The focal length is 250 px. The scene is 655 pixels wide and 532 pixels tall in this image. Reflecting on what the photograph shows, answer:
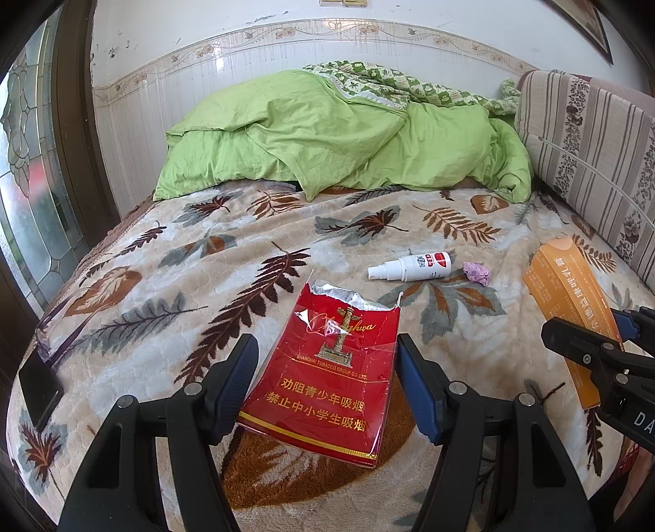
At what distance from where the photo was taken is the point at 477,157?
52.9 cm

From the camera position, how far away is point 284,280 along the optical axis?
0.918 feet

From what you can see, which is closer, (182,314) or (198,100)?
(182,314)

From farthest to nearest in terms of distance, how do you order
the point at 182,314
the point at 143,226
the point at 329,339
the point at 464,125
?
the point at 464,125
the point at 143,226
the point at 182,314
the point at 329,339

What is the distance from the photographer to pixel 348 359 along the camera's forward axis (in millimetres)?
105

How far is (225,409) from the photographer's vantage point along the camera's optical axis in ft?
0.23

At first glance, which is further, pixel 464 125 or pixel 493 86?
pixel 493 86

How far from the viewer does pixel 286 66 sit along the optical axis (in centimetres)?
65.0

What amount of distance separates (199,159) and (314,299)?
59.5cm

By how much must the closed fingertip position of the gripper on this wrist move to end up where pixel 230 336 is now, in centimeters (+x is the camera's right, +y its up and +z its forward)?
(-9.0, -2.6, 9.0)

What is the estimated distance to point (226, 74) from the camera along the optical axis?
63.8cm

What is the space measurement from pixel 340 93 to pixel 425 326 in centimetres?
61.6

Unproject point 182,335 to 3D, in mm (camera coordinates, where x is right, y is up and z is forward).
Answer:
(-144, -63, 218)

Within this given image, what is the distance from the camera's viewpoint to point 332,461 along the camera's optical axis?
12.7cm

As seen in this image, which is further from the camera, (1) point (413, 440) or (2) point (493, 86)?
(2) point (493, 86)

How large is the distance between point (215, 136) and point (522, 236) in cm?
68.6

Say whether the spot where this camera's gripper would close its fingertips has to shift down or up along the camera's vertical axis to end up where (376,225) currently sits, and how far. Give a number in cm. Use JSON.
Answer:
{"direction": "up", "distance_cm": 11.1}

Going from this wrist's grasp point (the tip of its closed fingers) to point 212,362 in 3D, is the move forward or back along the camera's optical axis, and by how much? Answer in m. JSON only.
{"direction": "forward", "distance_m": 0.065}

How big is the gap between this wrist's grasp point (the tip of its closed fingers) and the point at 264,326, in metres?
0.12

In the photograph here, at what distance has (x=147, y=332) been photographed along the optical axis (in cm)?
21.7

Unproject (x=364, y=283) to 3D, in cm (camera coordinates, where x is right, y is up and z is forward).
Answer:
(4.3, -1.2, 28.2)

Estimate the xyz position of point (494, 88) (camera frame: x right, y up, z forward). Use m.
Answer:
(0.737, 0.805, 0.686)

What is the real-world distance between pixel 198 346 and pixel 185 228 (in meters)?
0.33

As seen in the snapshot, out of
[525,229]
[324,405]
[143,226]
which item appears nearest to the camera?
[324,405]

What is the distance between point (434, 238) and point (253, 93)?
54.1 cm

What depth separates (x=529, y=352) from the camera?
0.17 metres

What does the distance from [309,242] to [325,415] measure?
28.5 centimetres
